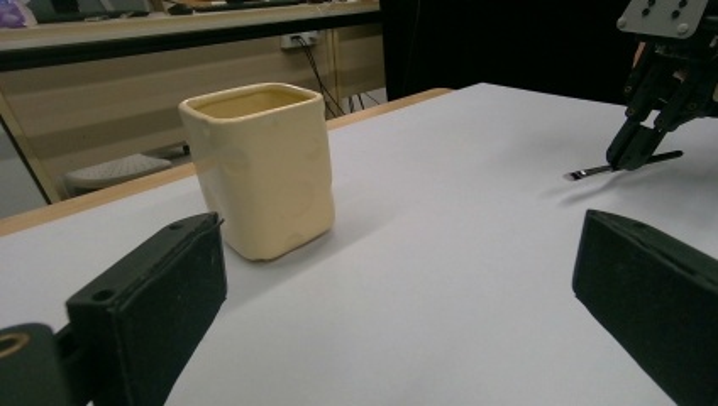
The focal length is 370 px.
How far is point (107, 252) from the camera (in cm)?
29.4
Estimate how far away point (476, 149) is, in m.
0.435
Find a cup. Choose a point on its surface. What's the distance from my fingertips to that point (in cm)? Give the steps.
Where the fingertips would meet: pixel (390, 227), depth ≈ 11.4 cm
Cup: pixel (261, 170), depth ≈ 23.3 cm
Ahead = object depth - fingertip depth = 23.3 - 11.4 = 11.9 cm
Right of the fingertips ≈ -7.2 cm
Down from the fingertips ≈ -2.9 cm
Straight-line distance = √(ahead² + right² + down²) = √(11.9² + (-7.2)² + (-2.9)²) = 14.2 cm
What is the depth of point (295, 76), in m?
1.644
